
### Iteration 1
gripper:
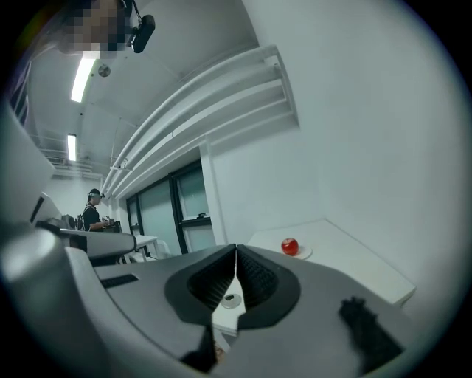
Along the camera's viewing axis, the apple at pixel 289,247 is 428 millimetres out.
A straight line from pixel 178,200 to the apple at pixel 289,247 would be 1734 millimetres long.

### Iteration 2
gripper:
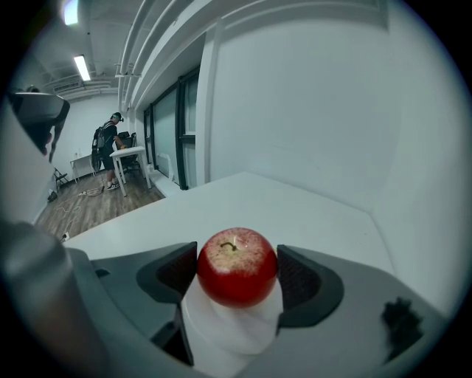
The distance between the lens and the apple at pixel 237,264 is 67 millimetres.
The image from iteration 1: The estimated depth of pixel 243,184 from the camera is 1011 millimetres.
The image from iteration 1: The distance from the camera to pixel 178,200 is 1696 millimetres.
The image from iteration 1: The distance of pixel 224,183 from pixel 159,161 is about 1205 millimetres.
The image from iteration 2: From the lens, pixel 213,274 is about 65 millimetres away.
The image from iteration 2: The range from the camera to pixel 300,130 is 368 millimetres.
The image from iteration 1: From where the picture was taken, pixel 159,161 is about 1500 millimetres away.
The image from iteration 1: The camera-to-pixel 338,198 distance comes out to 496 millimetres.
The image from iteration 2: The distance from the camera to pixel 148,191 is 1679 millimetres.
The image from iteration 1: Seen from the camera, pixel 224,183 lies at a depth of 1092 millimetres.
